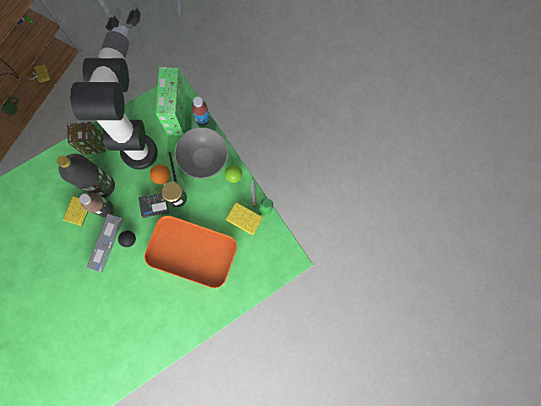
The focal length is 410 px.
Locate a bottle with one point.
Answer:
[96,205]

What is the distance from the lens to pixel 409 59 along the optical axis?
7.904 ft

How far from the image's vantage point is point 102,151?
141.8 cm

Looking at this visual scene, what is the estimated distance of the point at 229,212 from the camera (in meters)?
1.383

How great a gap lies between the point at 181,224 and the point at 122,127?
399 mm

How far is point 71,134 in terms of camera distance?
1.303 m

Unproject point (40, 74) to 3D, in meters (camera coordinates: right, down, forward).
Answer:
(-1.253, -0.701, 2.216)

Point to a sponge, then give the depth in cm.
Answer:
(75, 212), 135.3 cm

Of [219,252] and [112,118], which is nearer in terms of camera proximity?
[112,118]

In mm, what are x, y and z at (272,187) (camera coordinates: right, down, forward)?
(12, -85, 2222)

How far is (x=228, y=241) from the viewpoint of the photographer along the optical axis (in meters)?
1.397

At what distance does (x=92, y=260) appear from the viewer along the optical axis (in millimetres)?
1325

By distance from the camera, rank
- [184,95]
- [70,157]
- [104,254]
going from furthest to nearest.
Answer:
[184,95] → [104,254] → [70,157]

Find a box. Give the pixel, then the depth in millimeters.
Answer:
[153,205], 1376 millimeters

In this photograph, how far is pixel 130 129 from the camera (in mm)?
1193

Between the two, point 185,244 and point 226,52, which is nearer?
point 185,244

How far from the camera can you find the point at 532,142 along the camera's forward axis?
236.2 cm

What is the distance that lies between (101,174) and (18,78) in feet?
3.728

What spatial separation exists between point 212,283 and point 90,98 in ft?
2.274

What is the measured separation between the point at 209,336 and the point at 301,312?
0.862 m
